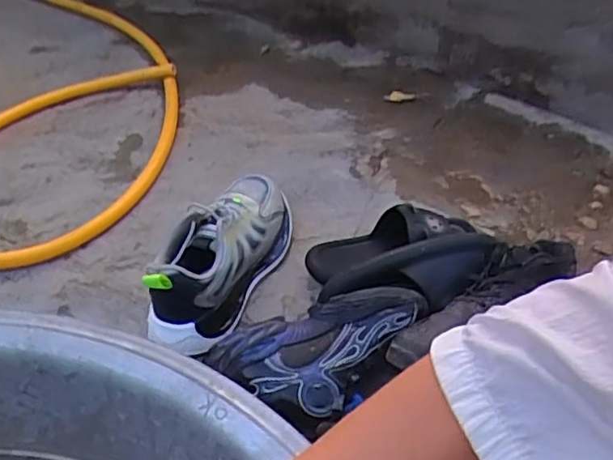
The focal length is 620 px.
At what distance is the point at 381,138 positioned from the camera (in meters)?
1.051

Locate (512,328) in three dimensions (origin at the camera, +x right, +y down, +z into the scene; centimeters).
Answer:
(9.8, 4.7, 29.1)

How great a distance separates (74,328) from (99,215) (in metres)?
0.436

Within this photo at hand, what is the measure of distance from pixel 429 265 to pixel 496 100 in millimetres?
538

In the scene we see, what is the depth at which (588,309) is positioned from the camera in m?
0.276

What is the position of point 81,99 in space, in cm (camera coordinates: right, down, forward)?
(-40.9, -23.8, 113.9)

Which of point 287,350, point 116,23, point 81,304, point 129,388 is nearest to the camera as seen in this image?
point 129,388

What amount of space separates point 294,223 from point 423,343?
34.3cm

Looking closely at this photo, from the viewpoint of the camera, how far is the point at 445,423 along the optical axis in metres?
0.291

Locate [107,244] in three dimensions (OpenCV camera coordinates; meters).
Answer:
(-0.270, 0.019, 0.847)

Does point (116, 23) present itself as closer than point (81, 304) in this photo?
No

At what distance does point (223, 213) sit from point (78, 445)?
13.17 inches

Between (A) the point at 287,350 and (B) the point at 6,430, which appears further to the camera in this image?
(A) the point at 287,350

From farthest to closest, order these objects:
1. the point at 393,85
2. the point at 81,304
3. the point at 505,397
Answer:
1. the point at 393,85
2. the point at 81,304
3. the point at 505,397

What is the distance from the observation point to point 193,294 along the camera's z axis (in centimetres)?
67.8

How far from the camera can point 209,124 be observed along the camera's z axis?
106.9 cm

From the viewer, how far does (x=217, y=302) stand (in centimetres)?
70.4

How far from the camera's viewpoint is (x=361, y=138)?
1034 mm

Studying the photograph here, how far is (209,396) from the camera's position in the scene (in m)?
0.424

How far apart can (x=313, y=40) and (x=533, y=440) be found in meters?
1.094

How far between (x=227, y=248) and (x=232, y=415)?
31.9 centimetres

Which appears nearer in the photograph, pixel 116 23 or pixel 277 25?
pixel 277 25

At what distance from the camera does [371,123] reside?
106.5 cm
